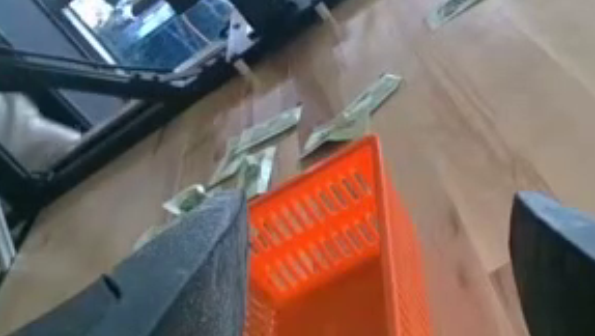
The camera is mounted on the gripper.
depth of point (272, 164)
Answer in metres. Answer in a sentence. The camera sees point (272, 164) at a depth of 0.517 meters.
depth of point (25, 169)
Answer in metres. Answer in a sentence. The camera sees point (25, 169) at a depth of 0.777 meters.
depth of point (446, 287)
Answer in metres. Answer in a sentence. The camera sees point (446, 287) at a depth of 0.311 meters.
